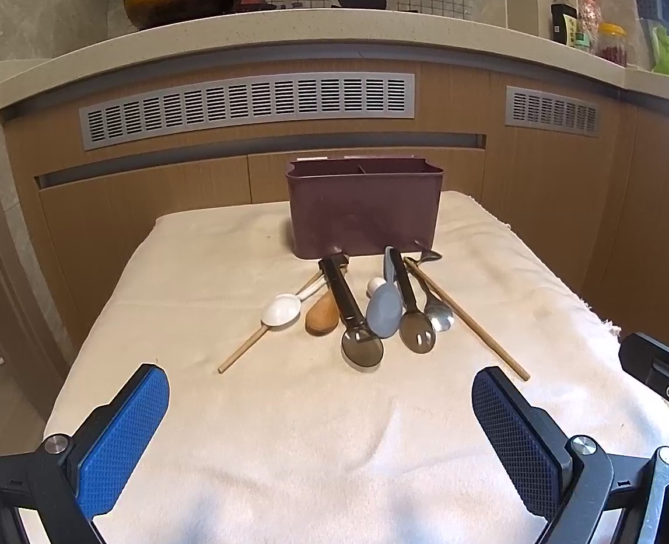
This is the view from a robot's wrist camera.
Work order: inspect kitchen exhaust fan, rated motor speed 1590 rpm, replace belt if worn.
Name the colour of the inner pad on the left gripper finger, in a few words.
Bright blue

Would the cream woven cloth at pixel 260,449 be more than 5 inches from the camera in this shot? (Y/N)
Y.

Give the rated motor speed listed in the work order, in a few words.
1590 rpm

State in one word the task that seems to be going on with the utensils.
Sorting

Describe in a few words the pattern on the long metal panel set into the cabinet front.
Rows of slotted vents

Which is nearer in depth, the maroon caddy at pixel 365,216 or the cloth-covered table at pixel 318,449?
The cloth-covered table.

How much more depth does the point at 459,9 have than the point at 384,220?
19.7 inches.

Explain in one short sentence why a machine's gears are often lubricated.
Lubrication reduces friction and wear between the gear teeth.

